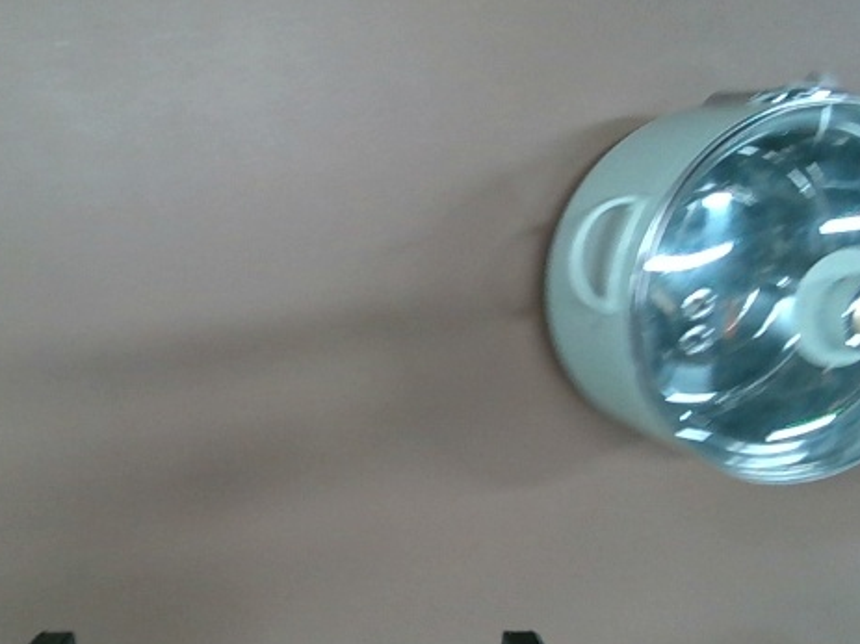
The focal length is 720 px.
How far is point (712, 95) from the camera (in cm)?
54.6
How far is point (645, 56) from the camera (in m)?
0.532
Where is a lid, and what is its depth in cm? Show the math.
Pixel: (779, 310)
Edges: (779, 97), (779, 481)
Apparent span = 481 - 97 = 384 px
True span: about 24.9 cm
Depth = focal length * true span / apparent span = 720 * 24.9 / 384 = 46.7 cm
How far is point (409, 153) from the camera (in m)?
0.522
